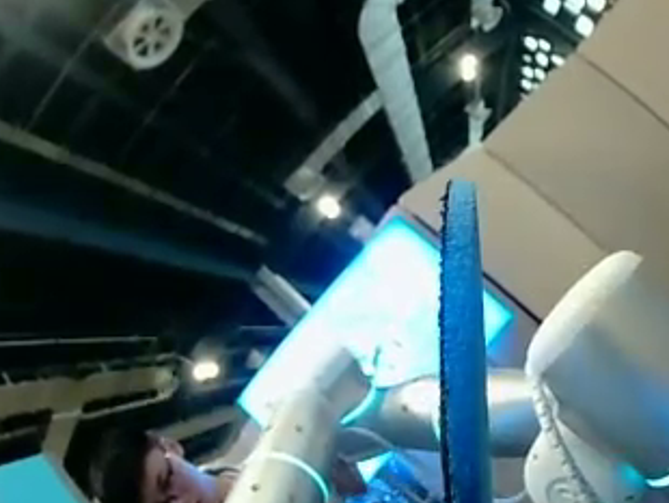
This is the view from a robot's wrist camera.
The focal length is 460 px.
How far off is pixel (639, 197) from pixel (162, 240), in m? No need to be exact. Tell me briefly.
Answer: It comes to 5.2 m.
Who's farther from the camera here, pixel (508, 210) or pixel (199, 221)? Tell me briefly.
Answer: I'd go with pixel (199, 221).
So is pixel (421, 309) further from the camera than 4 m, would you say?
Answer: no
